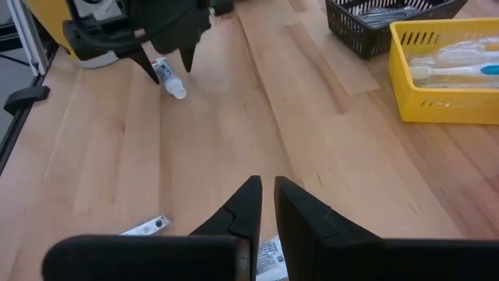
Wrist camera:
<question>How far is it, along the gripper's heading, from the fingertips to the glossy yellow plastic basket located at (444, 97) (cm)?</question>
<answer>approximately 12.9 cm</answer>
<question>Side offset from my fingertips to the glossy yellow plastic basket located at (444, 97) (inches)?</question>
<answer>6.5 in right</answer>
